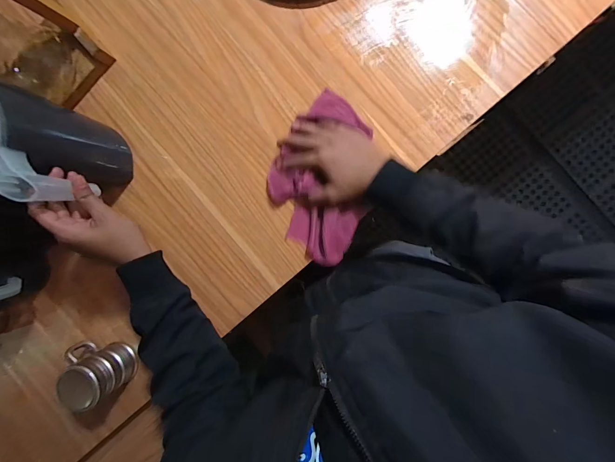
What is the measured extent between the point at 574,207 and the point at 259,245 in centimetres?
155.3

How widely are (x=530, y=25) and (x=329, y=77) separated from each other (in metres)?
0.288

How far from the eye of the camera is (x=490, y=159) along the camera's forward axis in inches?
52.65

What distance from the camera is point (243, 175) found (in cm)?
49.2

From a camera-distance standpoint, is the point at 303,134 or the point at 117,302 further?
the point at 117,302

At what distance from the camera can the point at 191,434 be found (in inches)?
14.66

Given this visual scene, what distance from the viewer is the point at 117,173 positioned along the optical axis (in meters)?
0.499

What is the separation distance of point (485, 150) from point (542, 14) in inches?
40.53

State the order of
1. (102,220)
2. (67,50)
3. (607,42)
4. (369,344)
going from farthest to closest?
1. (607,42)
2. (67,50)
3. (102,220)
4. (369,344)

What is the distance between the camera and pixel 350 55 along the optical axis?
1.492 feet

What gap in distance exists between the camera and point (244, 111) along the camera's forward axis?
482 millimetres

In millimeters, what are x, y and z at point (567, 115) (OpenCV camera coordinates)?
(1154, -510, 1306)

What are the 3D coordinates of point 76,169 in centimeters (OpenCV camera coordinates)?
(-32.2, -8.5, 40.9)

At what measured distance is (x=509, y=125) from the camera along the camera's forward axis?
1.308 m

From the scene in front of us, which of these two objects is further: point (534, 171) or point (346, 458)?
point (534, 171)

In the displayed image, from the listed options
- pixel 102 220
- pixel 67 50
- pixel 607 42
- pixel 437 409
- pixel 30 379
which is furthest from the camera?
pixel 607 42

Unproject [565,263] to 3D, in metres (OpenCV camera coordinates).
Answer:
(0.252, 0.032, 0.288)

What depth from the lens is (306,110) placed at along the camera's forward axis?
0.471 meters

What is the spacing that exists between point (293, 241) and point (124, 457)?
1.897ft

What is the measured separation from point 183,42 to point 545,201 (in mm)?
1549

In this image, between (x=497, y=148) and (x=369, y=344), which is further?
(x=497, y=148)

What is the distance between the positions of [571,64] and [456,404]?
5.574ft

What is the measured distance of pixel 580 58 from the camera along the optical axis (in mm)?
1242
